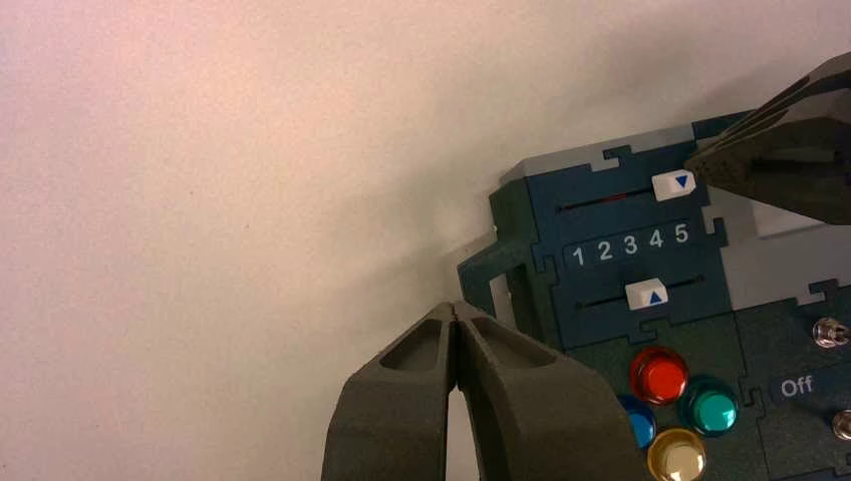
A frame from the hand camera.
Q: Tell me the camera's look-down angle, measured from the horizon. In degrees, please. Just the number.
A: 90
